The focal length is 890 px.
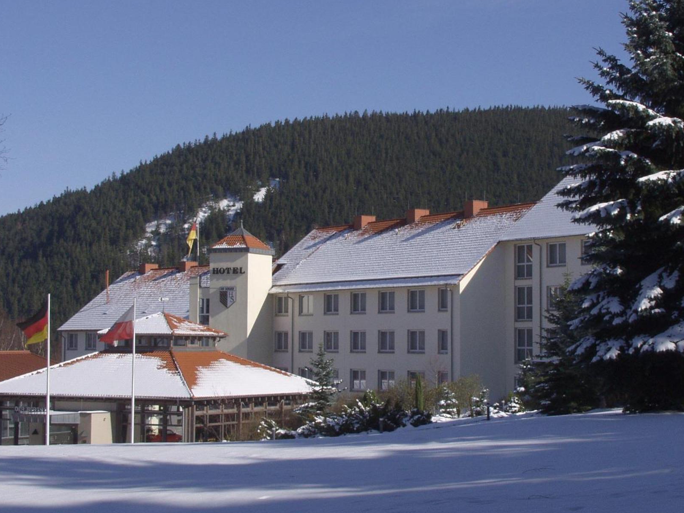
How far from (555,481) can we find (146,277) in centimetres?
6916

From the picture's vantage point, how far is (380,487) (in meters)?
10.3

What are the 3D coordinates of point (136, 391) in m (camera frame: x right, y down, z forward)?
(-9.58, 6.30, 41.83)

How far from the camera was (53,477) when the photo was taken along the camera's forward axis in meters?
12.3

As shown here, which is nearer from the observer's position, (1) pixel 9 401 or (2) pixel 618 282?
(2) pixel 618 282

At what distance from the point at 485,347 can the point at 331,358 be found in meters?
9.01

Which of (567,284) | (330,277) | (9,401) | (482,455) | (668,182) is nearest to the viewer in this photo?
(482,455)

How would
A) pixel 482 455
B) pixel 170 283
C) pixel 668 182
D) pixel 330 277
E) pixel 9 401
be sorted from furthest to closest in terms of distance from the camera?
pixel 170 283, pixel 330 277, pixel 9 401, pixel 668 182, pixel 482 455

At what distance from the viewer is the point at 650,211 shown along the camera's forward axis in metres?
18.7

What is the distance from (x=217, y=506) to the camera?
938 centimetres

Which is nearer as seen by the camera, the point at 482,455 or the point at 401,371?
the point at 482,455

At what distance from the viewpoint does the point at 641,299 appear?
17960 millimetres

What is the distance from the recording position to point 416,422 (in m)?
22.9

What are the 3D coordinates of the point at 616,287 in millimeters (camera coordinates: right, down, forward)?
(6090, 692, 19475)

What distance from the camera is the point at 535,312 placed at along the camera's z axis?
161 feet

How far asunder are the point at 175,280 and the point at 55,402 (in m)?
29.2

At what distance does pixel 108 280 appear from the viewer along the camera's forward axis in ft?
252

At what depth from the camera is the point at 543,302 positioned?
48636 mm

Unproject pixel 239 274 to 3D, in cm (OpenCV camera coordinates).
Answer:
(-696, 121, 6037)

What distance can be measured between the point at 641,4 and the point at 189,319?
49535mm

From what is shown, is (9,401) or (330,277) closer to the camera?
(9,401)

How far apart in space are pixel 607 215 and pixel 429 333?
3343cm

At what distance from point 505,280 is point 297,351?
15.7 meters
